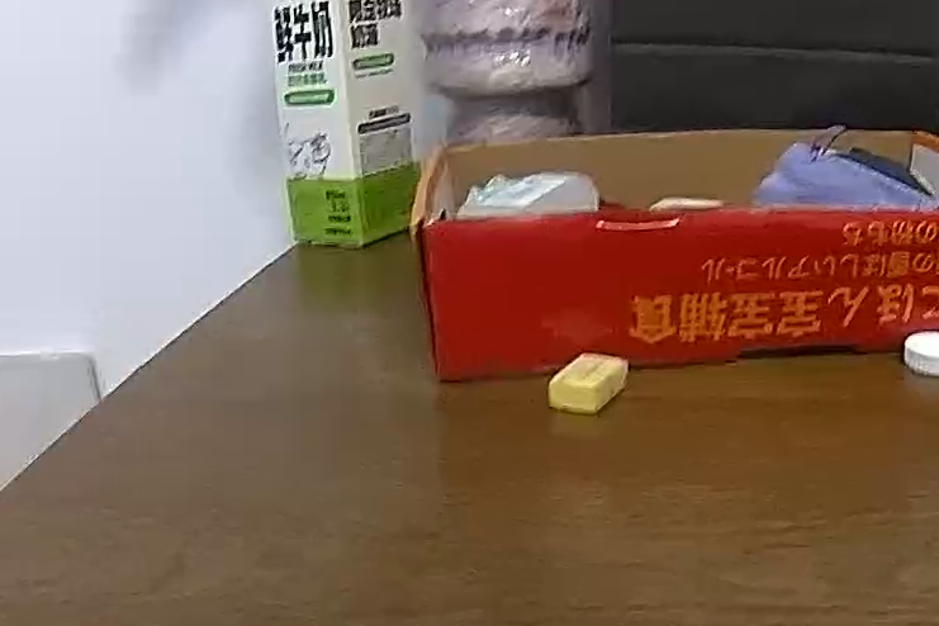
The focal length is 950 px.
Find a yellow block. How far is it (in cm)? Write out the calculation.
Position in the image: (587, 385)
Endpoints: (548, 383), (626, 383)
Span in the image = 626 - 548 = 78 px
Physical span: about 3.2 cm
Distance = focal length * physical span / span in the image = 950 * 3.2 / 78 = 39.0 cm
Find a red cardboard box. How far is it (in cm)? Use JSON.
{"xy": [762, 293], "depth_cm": 40.1}
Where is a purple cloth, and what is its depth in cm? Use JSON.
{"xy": [830, 176], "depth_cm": 47.2}
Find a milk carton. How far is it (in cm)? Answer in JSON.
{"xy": [340, 84], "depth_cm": 58.1}
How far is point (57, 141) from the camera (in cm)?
82.3
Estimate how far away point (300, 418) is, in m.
0.38
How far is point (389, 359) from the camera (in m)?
0.44
